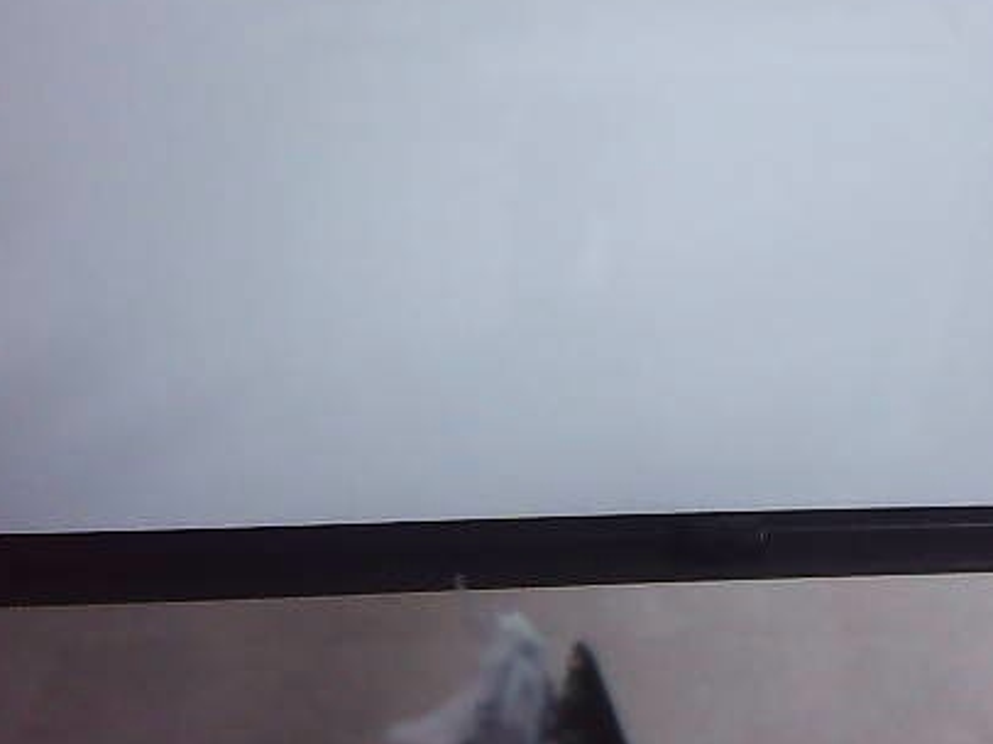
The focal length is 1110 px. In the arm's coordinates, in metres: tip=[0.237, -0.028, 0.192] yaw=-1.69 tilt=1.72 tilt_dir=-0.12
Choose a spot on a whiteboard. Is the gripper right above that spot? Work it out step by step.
Whiteboard: at (590, 94)
Going straight down, the gripper lands: below the picture
Error right in the picture ~ -0.017 m
Error up in the picture ~ 0.310 m
Picture right, in the arm's axes = (cos(yaw), sin(yaw)) = (cos(-1.69), sin(-1.69)) = (-0.119, -0.993)
Picture up, in the arm's axes = (-sin(yaw), cos(yaw)) = (0.993, -0.119)
Move = error right * picture right + error up * picture up = -0.017 * (-0.119, -0.993) + 0.310 * (0.993, -0.119) = (0.310, -0.020) m
Goal = tip + move = (0.237, -0.028) + (0.310, -0.020) = (0.547, -0.048) m
Length of the move = sqrt(0.310**2 + (-0.020)**2) = 0.311 m
Lined up (within 0.02 m)? 0.311 >= 0.02, so no
